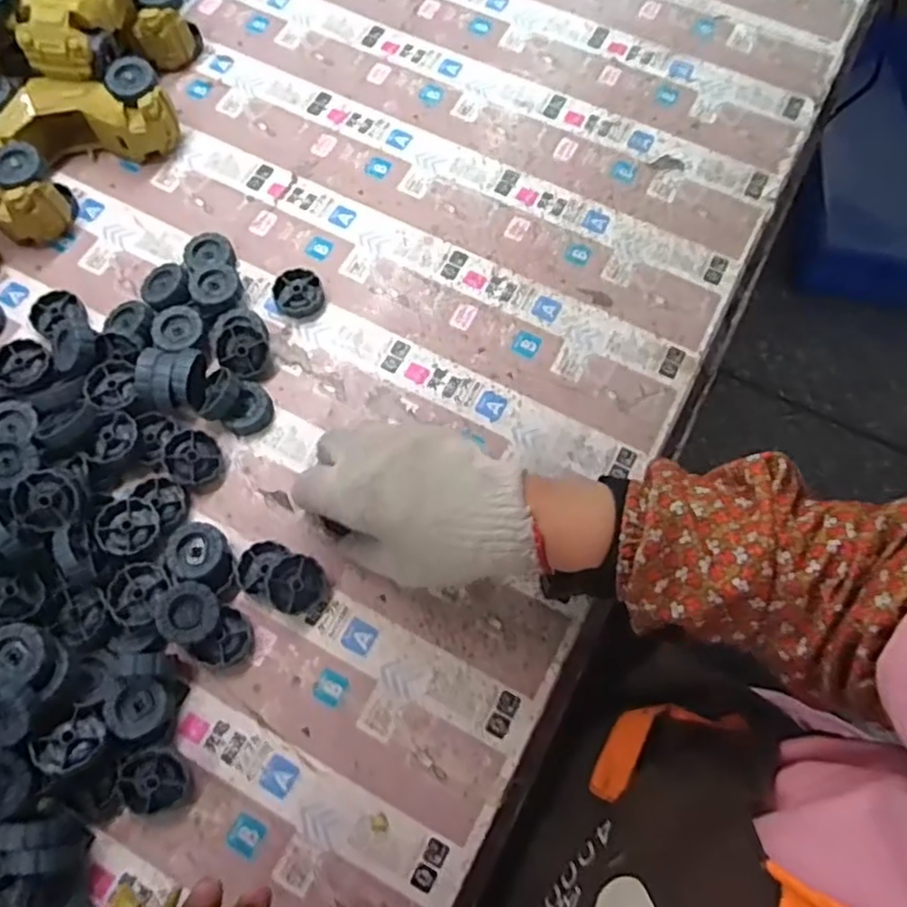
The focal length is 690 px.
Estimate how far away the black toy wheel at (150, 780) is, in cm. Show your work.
Endpoints: (116, 780), (193, 780)
Actual span ~ 4.7 cm
Apparent span = 193 - 116 = 77 px
Distance = focal length * actual span / apparent span = 690 * 4.7 / 77 = 42.1 cm
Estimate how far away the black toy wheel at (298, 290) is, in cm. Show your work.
Endpoints: (271, 293), (324, 293)
Actual span ~ 4.2 cm
Apparent span = 324 - 271 = 53 px
Distance = focal length * actual span / apparent span = 690 * 4.2 / 53 = 54.7 cm
